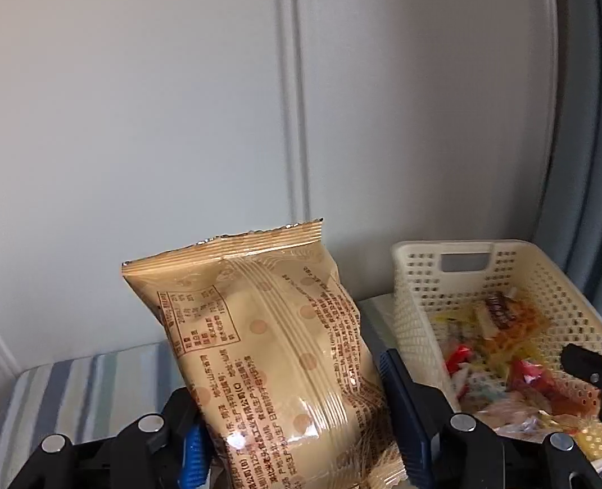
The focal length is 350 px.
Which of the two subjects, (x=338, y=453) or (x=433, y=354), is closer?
(x=338, y=453)

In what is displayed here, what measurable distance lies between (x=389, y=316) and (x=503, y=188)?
1.109 feet

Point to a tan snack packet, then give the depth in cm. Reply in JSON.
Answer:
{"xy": [275, 363], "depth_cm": 8.9}

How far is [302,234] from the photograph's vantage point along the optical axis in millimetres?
132

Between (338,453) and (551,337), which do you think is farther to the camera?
(551,337)

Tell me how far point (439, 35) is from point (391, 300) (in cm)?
36.5

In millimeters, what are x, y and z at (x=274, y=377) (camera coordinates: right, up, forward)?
(-7, -35, 87)

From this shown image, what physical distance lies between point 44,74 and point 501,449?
0.43 m

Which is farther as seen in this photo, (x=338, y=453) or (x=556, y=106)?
(x=556, y=106)

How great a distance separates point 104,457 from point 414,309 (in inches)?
9.75

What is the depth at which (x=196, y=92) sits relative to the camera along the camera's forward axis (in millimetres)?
324

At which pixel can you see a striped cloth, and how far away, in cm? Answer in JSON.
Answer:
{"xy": [95, 392], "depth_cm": 31.4}

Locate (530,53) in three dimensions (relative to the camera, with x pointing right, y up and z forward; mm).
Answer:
(385, 335, 430)

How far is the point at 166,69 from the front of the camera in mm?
303

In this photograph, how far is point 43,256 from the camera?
32.7 cm

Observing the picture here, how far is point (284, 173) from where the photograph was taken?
0.40m

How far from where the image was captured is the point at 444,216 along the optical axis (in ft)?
1.69

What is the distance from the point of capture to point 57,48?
24.8 centimetres

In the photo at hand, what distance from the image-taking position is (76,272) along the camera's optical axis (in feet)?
1.15
